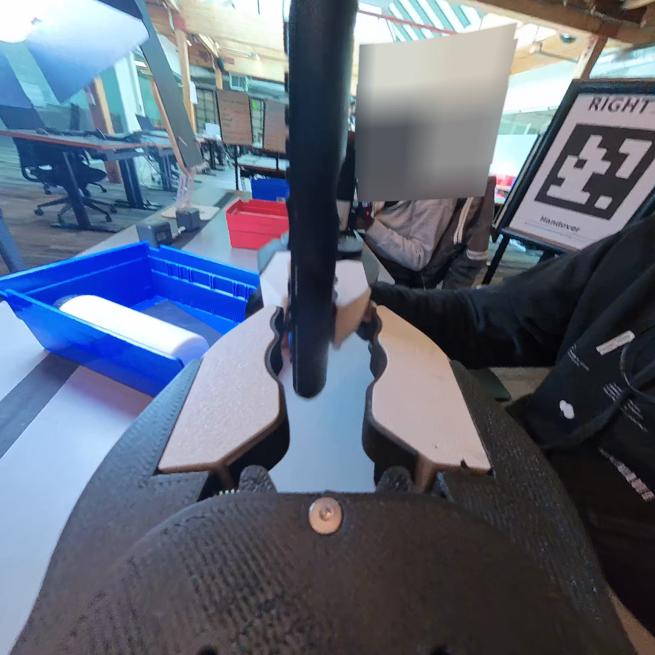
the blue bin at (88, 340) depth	0.306 m
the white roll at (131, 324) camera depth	0.335 m
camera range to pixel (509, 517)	0.053 m
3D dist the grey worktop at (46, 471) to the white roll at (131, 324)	0.161 m
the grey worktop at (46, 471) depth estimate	0.256 m
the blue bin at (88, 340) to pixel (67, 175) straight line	3.272 m
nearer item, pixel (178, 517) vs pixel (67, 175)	pixel (178, 517)
